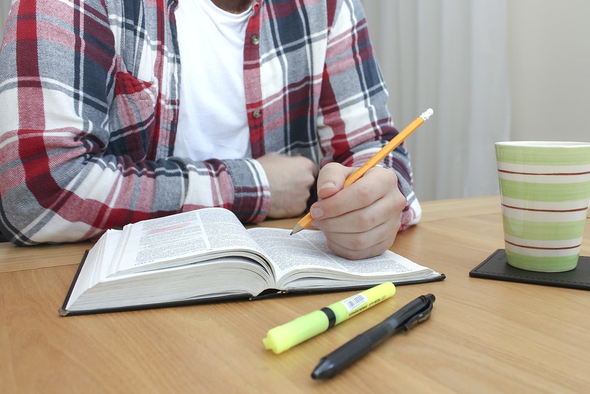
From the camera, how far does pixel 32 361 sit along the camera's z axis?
0.34m

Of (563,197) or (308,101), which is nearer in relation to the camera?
(563,197)

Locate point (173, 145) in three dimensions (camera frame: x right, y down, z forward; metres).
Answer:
(-0.25, -0.11, 0.95)

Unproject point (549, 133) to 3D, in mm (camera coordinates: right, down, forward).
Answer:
(764, -191, 1390)

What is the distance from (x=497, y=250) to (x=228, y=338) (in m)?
0.41

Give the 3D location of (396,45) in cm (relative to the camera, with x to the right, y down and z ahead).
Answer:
(45, -67, 206)

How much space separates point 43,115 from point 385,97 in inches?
25.7

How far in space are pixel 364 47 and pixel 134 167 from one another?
1.84ft

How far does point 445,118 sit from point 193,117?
3.63ft

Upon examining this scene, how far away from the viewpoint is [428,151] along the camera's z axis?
1.88 m

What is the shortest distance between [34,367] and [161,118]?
2.07ft

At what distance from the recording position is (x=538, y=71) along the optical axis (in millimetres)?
1419

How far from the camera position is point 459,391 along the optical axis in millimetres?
296

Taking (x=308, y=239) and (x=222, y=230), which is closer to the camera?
(x=222, y=230)

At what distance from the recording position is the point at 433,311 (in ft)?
1.40

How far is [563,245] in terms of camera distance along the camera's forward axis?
0.50 metres

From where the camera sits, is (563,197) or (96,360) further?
(563,197)

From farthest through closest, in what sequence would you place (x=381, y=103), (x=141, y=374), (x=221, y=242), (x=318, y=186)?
(x=381, y=103) → (x=318, y=186) → (x=221, y=242) → (x=141, y=374)

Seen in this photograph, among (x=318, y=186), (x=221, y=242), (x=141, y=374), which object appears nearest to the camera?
(x=141, y=374)

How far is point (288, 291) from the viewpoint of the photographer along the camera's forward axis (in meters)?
0.46

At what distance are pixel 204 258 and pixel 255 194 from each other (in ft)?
1.18

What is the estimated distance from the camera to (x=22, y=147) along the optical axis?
0.67 meters

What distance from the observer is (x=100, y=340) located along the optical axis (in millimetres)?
369
